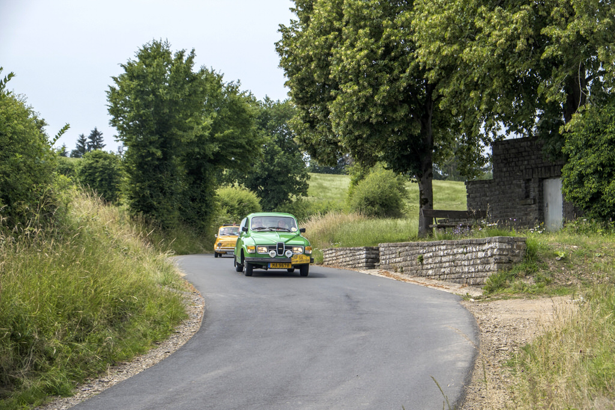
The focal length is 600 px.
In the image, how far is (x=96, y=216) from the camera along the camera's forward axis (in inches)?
556

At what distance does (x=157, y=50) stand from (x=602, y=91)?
2260cm

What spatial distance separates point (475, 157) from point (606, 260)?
46.0 ft

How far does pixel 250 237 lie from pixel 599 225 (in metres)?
10.6

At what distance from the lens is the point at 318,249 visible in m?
26.8

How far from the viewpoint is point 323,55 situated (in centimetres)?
2381

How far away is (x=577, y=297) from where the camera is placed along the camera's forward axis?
10.1m

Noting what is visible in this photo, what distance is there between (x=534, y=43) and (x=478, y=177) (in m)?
8.71

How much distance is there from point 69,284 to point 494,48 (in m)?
15.3

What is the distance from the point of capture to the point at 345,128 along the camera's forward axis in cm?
2225

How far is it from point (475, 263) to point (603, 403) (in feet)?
31.1

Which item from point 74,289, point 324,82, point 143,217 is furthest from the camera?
point 143,217

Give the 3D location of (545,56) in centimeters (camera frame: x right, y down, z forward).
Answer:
(737, -458, 1844)

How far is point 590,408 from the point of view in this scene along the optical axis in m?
4.89

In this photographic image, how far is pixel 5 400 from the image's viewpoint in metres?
5.98

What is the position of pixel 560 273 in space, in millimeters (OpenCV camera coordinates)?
(5457, 1473, 12875)

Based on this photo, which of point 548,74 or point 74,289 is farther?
point 548,74

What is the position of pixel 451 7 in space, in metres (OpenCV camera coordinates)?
(4.76, -6.50, 19.62)

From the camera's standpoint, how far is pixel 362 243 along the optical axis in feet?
77.3

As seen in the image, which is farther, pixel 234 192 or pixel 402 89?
pixel 234 192

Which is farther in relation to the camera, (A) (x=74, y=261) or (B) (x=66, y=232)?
(B) (x=66, y=232)

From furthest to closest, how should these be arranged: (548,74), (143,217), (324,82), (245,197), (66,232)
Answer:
1. (245,197)
2. (143,217)
3. (324,82)
4. (548,74)
5. (66,232)

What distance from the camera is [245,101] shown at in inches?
1668
